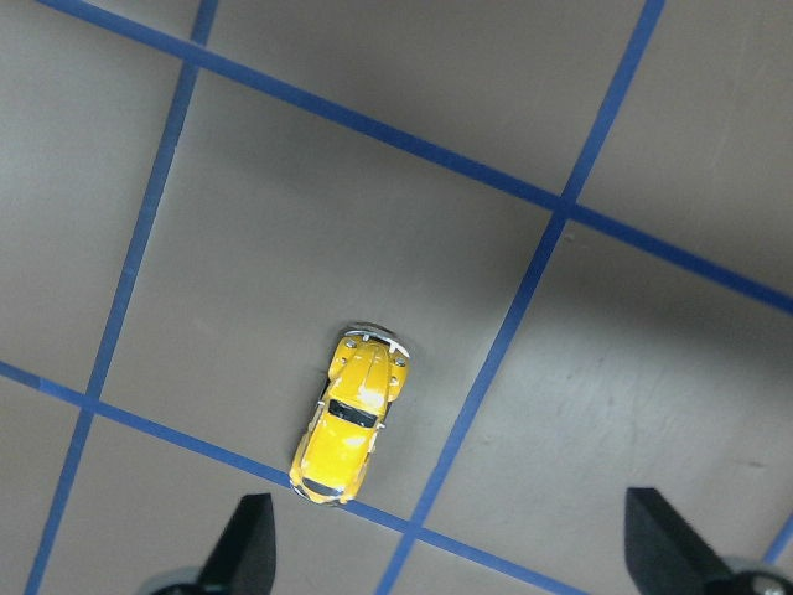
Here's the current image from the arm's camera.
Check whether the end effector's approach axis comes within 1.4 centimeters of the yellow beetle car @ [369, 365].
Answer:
No
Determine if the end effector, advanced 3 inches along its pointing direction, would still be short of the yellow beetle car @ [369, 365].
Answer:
Yes
